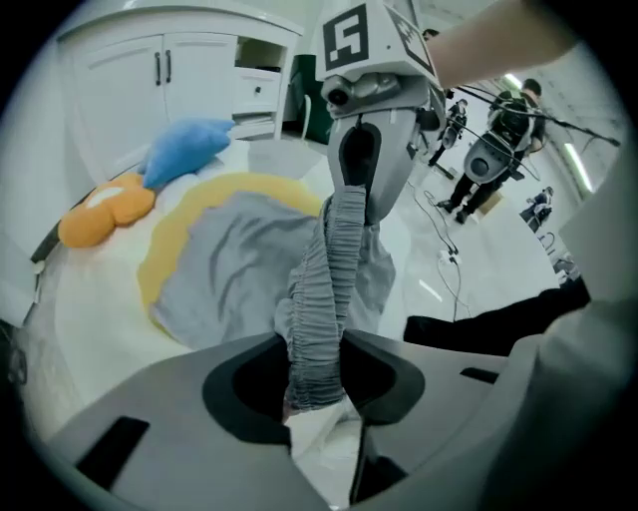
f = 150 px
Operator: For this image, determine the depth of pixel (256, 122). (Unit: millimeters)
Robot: 615 mm.
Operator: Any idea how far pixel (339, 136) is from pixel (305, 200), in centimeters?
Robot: 17.2 cm.
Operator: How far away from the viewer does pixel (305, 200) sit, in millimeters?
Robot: 299 mm.
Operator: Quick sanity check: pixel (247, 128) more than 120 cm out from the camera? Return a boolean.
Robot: False
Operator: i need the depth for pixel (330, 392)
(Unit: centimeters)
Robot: 8.7 cm.
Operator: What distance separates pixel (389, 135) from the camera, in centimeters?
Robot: 9.1 cm.
